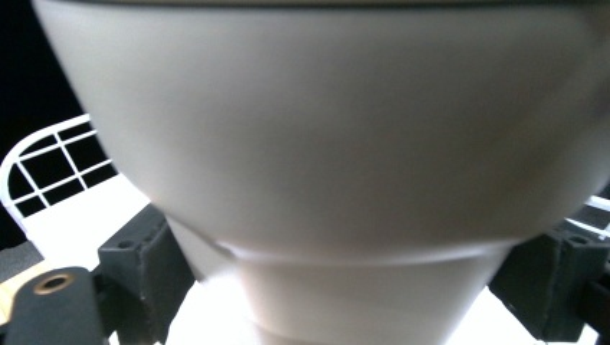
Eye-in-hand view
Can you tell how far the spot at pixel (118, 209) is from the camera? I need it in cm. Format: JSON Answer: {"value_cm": 21.8}
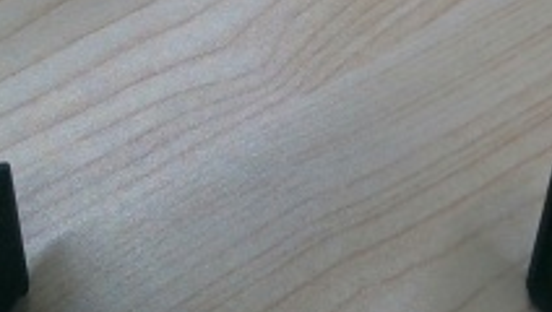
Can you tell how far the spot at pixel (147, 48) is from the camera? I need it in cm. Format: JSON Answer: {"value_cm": 12.1}
